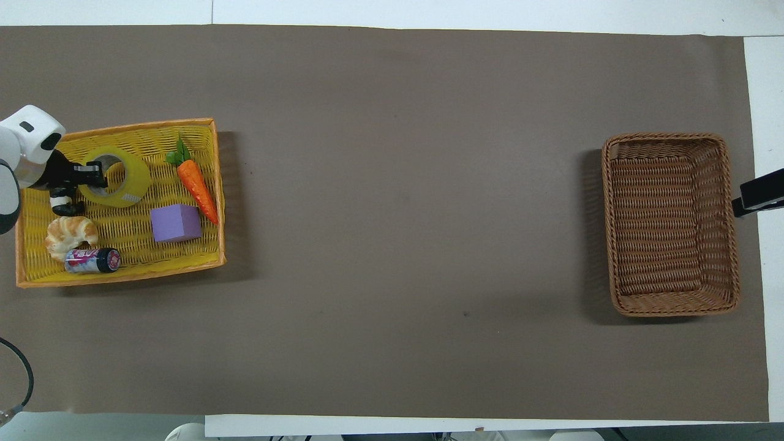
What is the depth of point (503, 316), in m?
0.84
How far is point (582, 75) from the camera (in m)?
0.88
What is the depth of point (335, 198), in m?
0.86
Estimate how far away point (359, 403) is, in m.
0.82
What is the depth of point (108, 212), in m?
0.84
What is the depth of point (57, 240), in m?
0.80
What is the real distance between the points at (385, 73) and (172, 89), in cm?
44.7
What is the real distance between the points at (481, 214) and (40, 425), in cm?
183.1
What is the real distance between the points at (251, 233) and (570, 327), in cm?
66.8
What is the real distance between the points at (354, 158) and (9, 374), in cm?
79.2
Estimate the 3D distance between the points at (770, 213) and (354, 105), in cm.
87.8
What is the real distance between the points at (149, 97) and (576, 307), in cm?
97.7
